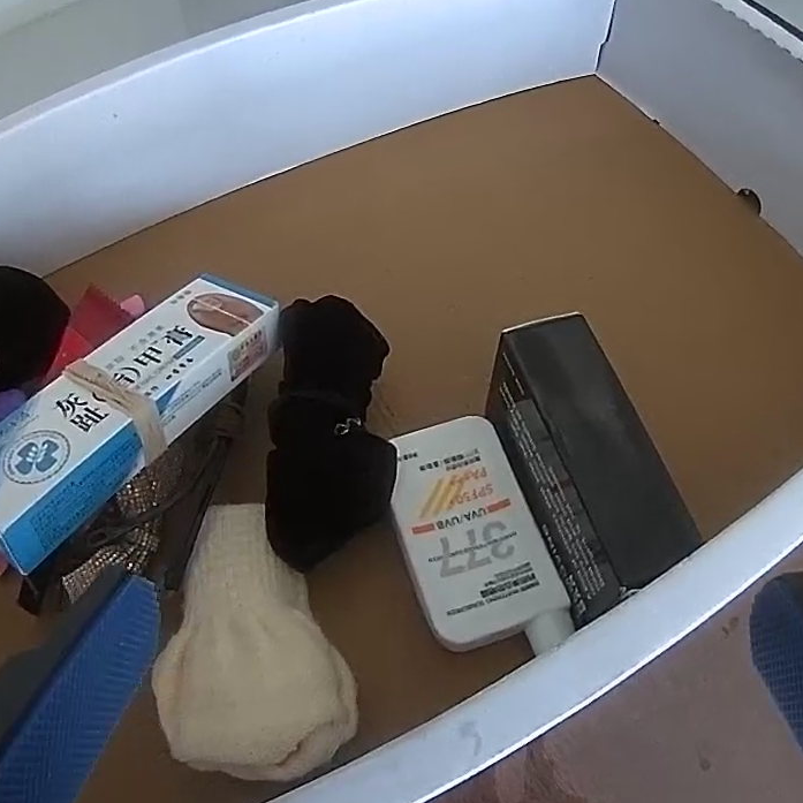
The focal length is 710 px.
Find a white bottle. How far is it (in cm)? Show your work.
Position in the image: (484, 576)
Edge pixels: (408, 568), (534, 520)
Apparent size = √((534 − 408)² + (568 − 520)²) = 135 px
Real size ≈ 5.0 cm
Distance = focal length × real size / apparent size = 710 × 5.0 / 135 = 26.3 cm
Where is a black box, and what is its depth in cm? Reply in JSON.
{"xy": [593, 477], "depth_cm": 22.4}
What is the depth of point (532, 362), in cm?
24.7
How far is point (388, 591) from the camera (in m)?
0.257
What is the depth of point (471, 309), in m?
0.335
